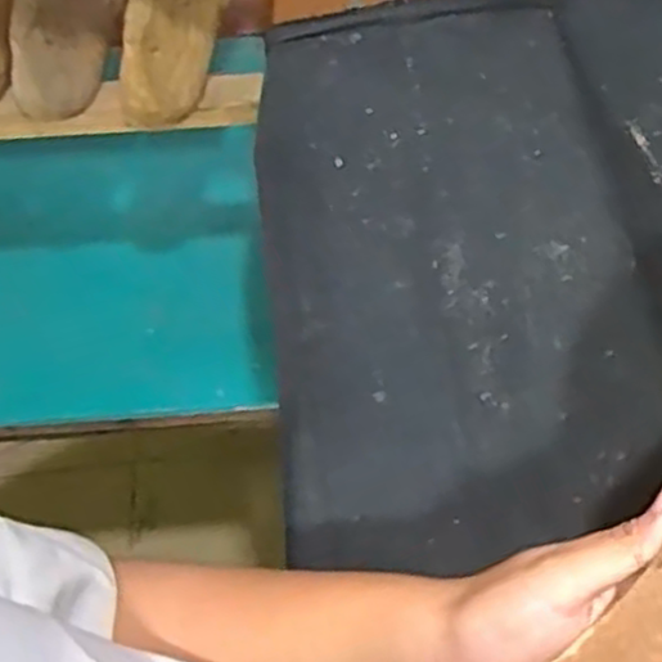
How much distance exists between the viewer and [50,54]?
0.618 m

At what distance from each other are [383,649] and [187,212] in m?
0.625

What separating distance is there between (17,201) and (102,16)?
0.336 metres

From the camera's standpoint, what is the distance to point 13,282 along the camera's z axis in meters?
0.888

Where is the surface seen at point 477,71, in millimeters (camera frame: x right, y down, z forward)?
(100, -178, 600)

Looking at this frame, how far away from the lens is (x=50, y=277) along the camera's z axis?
34.92 inches

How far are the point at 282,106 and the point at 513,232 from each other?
0.186 meters

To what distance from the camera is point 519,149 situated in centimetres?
57.0

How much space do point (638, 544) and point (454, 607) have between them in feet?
0.231

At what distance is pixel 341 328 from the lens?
531 millimetres

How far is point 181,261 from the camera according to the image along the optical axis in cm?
88.5

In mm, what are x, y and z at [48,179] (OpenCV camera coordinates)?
(-288, -157, 950)

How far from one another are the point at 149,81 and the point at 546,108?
0.867ft

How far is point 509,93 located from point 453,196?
0.090m

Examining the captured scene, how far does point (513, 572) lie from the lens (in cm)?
32.4

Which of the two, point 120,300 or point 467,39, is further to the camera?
point 120,300

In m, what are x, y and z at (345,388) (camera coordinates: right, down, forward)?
(0.009, 0.032, 0.512)

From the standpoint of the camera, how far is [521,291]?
52.9cm

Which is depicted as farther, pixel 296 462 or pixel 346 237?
pixel 346 237

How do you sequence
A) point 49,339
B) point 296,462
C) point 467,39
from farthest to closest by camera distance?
point 49,339 → point 467,39 → point 296,462

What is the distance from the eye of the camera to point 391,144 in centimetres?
58.4

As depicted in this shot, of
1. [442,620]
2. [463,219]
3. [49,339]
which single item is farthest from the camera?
[49,339]

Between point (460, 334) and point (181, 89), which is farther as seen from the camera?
point (181, 89)
